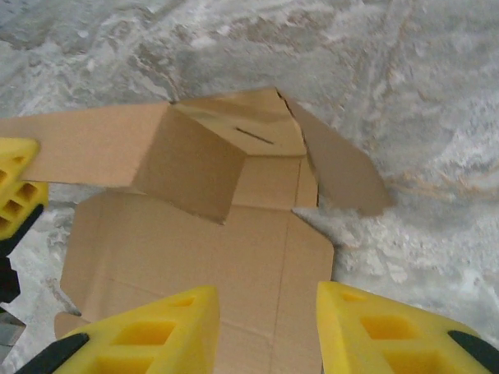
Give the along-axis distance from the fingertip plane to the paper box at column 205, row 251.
The paper box at column 205, row 251 is 0.199 m ahead.
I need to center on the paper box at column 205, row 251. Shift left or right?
left
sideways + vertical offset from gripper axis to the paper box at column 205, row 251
It's 0.061 m to the left and 0.139 m down in the gripper's frame.
